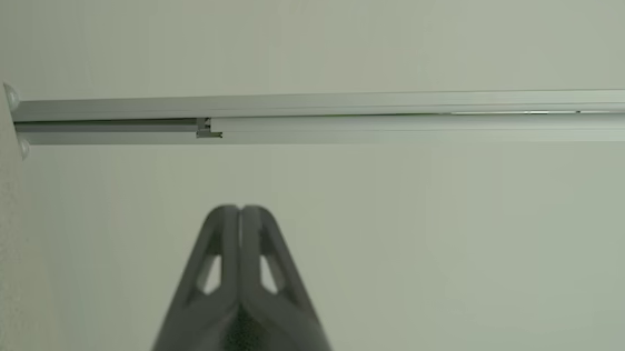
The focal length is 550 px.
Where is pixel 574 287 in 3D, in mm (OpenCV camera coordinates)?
(419, 180, 920)

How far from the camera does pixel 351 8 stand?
676 millimetres

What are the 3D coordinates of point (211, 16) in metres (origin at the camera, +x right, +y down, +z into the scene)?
(-0.123, -0.196, 0.659)

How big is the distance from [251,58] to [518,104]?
1.189 ft

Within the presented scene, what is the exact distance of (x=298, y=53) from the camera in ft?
2.277

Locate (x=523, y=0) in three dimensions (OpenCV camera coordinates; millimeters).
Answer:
(257, -216, 700)

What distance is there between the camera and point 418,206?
0.819 m

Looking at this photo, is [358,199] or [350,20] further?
[358,199]

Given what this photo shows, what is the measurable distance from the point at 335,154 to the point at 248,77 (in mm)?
164

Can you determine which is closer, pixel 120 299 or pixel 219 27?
pixel 219 27

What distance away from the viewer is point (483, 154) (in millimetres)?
795

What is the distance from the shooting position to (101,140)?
0.716 m

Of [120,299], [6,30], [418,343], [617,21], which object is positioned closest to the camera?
[6,30]

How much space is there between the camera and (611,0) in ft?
2.344

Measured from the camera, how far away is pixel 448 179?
31.69 inches

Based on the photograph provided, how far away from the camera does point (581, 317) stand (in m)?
0.953

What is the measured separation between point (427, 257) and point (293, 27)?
41.2 centimetres

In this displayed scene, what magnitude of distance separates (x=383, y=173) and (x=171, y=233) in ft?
1.045

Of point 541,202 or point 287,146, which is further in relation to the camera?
point 541,202

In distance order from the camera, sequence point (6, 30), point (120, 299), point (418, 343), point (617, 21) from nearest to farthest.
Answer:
point (6, 30) < point (617, 21) < point (120, 299) < point (418, 343)

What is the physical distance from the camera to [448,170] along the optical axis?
0.798 meters

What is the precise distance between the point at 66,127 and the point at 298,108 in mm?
315

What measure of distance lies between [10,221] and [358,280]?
598 millimetres
